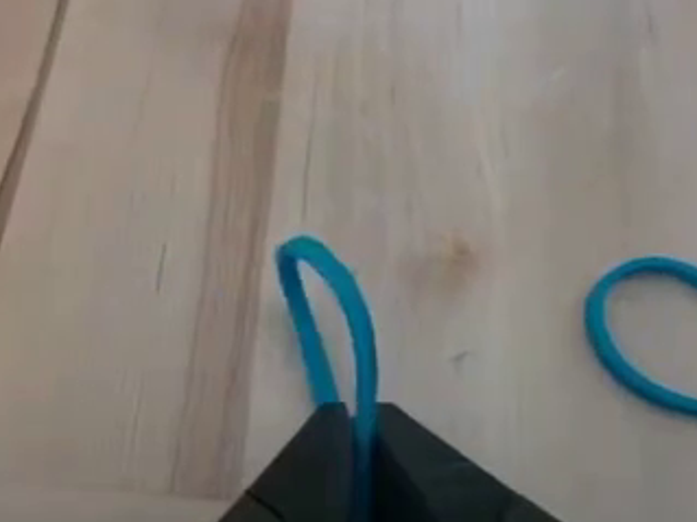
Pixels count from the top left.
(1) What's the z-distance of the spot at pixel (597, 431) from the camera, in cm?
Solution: Approx. 12.5 centimetres
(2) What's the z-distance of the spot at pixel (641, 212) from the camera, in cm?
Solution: Approx. 14.7 centimetres
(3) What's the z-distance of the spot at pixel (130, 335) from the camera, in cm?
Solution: Approx. 11.5 centimetres
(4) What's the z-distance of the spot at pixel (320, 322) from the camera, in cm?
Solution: Approx. 12.3 centimetres
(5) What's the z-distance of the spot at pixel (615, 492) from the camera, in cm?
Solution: Approx. 12.0 centimetres
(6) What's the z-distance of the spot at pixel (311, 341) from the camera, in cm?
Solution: Approx. 11.9 centimetres
